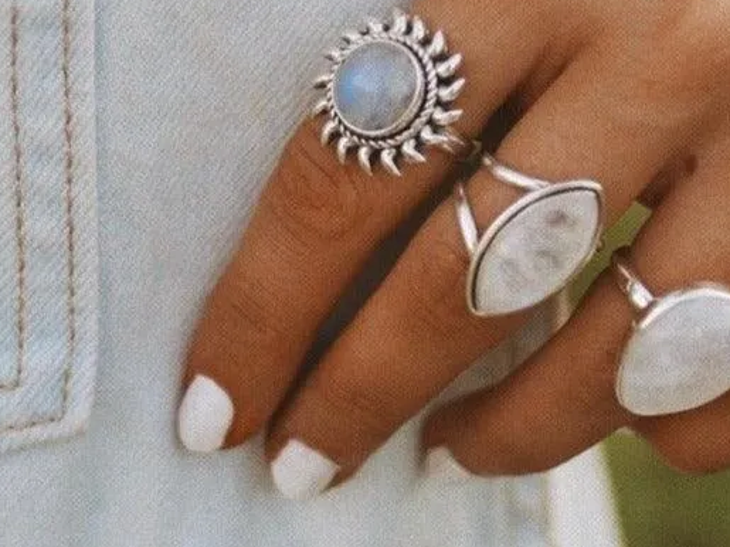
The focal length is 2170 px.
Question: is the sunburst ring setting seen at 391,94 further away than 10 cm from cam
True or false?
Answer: True

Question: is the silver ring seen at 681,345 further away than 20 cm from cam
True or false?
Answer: True

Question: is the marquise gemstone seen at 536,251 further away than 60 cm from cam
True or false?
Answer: False

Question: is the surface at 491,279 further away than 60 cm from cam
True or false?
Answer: False

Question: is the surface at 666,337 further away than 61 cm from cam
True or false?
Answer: False

